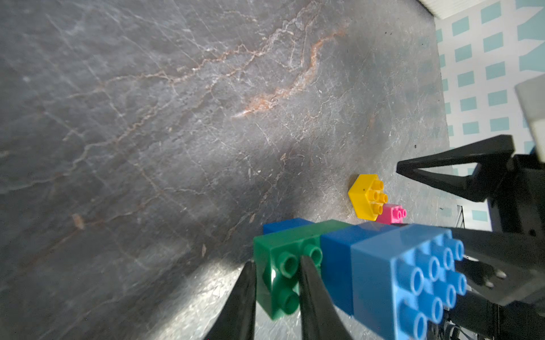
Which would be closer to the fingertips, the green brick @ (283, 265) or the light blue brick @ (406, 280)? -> green brick
